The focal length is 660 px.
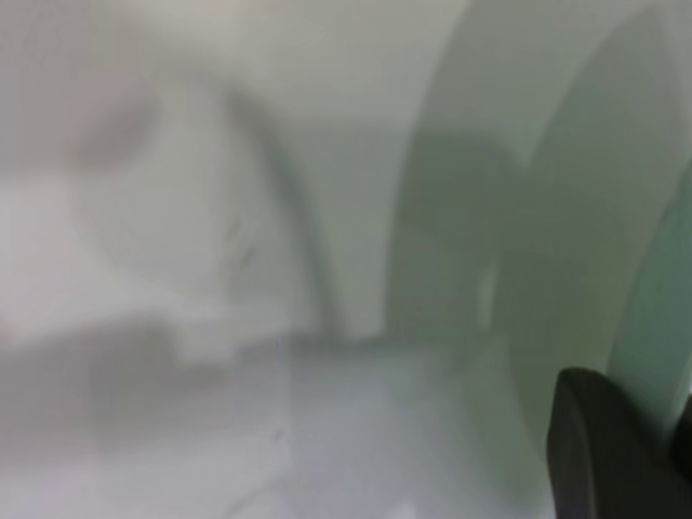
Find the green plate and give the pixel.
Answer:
[659,314]

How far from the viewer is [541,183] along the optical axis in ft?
0.587
